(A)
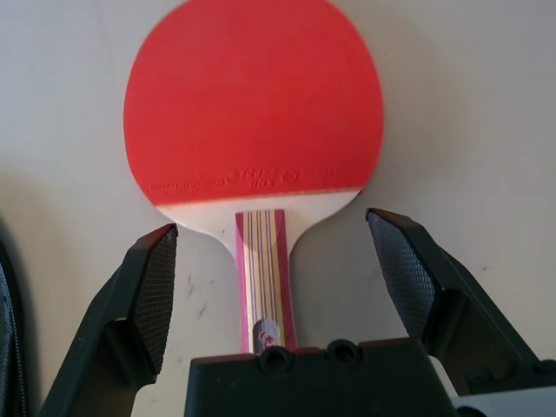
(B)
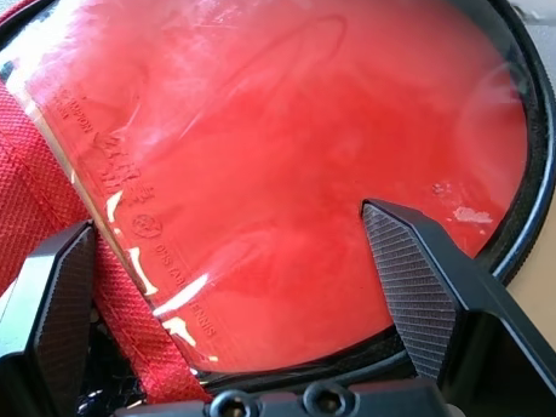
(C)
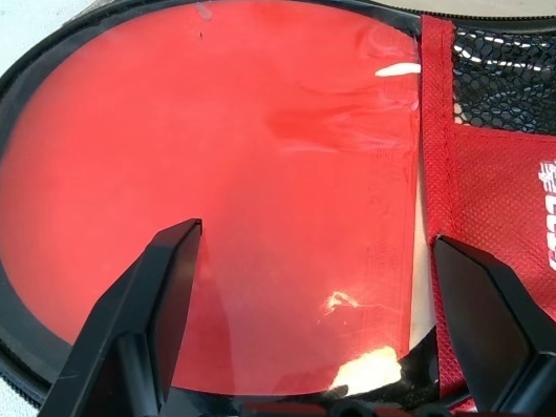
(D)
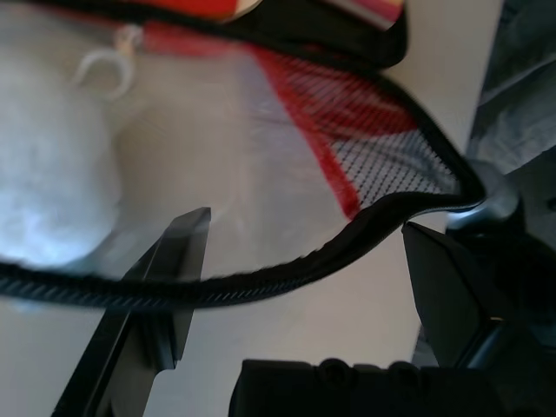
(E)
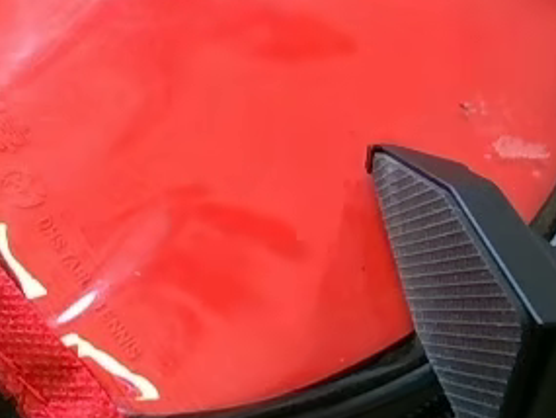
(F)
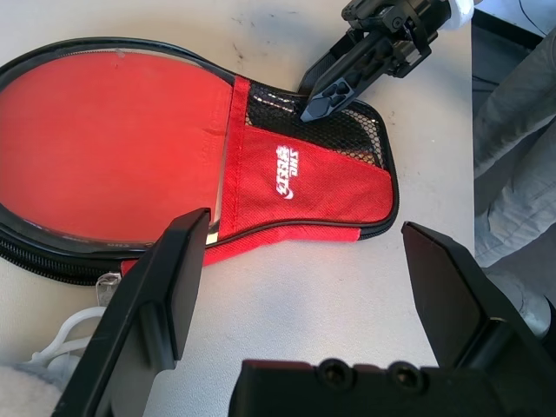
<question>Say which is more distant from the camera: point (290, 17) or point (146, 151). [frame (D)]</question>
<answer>Point (290, 17)</answer>
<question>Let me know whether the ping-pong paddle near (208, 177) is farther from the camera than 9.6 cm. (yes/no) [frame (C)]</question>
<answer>Yes</answer>
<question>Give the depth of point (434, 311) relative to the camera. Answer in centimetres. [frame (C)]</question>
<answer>~12.6 cm</answer>
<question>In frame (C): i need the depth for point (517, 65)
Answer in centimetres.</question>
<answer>~16.8 cm</answer>
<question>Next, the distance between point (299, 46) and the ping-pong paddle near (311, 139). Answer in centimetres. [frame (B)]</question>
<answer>~3.5 cm</answer>
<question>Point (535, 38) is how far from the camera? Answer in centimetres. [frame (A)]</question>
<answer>~21.5 cm</answer>
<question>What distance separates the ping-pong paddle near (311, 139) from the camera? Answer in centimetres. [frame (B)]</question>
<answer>~14.1 cm</answer>
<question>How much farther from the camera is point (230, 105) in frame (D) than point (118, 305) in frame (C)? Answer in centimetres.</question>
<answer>13.0 cm</answer>
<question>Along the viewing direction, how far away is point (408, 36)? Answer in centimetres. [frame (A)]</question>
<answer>~21.8 cm</answer>
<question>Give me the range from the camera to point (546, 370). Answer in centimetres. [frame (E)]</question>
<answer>~8.6 cm</answer>
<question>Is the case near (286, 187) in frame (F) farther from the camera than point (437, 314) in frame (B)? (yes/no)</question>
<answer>Yes</answer>
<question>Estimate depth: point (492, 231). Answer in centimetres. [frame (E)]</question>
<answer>~9.7 cm</answer>
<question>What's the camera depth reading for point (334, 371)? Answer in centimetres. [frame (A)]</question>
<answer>~6.1 cm</answer>
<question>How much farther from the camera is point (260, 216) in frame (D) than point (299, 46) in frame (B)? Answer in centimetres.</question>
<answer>6.2 cm</answer>
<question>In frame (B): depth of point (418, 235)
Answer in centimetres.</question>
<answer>~10.0 cm</answer>
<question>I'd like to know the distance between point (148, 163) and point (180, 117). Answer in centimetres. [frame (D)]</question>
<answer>~3.4 cm</answer>
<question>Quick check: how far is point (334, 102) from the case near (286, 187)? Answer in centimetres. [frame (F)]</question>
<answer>~8.0 cm</answer>
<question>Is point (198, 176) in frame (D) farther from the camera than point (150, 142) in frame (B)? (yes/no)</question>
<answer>Yes</answer>
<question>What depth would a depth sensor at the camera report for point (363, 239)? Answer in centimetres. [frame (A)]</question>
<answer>~19.7 cm</answer>
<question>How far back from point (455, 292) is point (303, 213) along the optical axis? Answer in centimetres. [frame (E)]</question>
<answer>~3.1 cm</answer>
